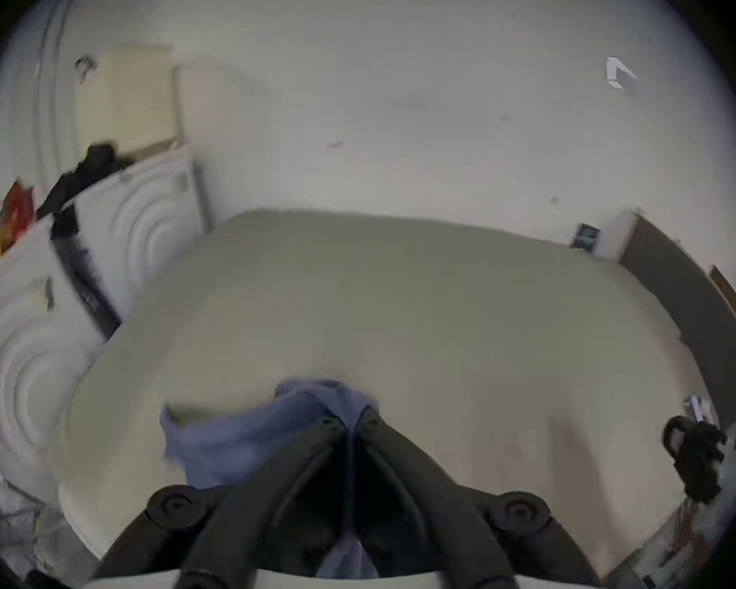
Which is closer: point (184, 382), point (396, 126)?
(a) point (184, 382)
(b) point (396, 126)
(a) point (184, 382)

What depth would a depth sensor at the camera report for point (530, 348)?
(a) 25 cm
(b) 8 cm
(c) 14 cm
(d) 44 cm
(d) 44 cm

Okay, point (192, 367) versus point (548, 325): which one's closer to the camera?
(a) point (548, 325)
(b) point (192, 367)
(b) point (192, 367)

How far away from the viewer does point (283, 287) sit?
(a) 55 cm
(b) 106 cm
(c) 29 cm
(d) 15 cm
(a) 55 cm

Q: distance between point (530, 348) and point (283, 287)?
(a) 126 cm
(b) 57 cm
(c) 188 cm
(d) 85 cm
(b) 57 cm

Point (213, 377) — depth?
(a) 65 cm
(b) 35 cm
(b) 35 cm

Length of the straight line joining point (548, 325) and point (396, 126)?
(a) 125 cm
(b) 192 cm
(c) 81 cm
(c) 81 cm

